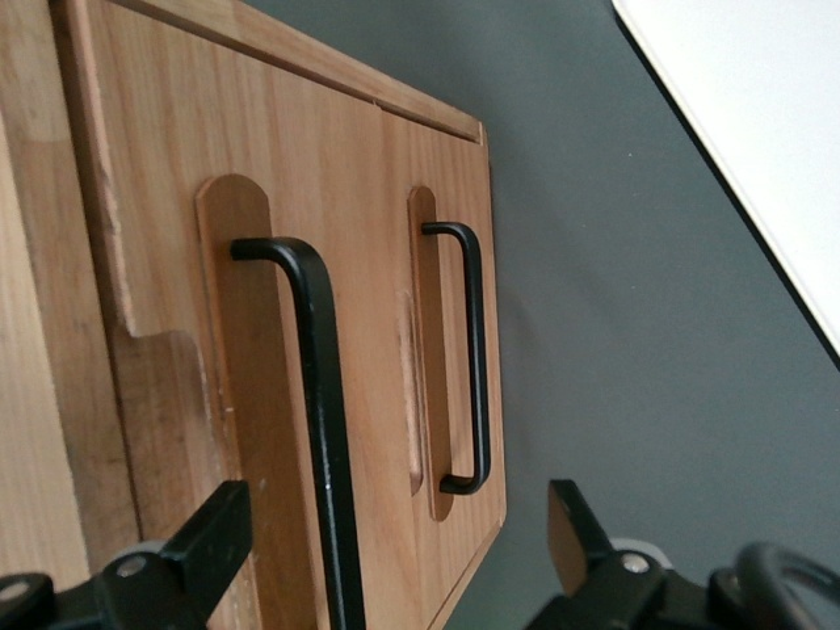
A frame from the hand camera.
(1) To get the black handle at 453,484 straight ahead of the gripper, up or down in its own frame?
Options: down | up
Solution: down
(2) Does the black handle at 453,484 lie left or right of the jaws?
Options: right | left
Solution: right
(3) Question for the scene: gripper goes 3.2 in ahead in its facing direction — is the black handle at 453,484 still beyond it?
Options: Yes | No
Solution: Yes
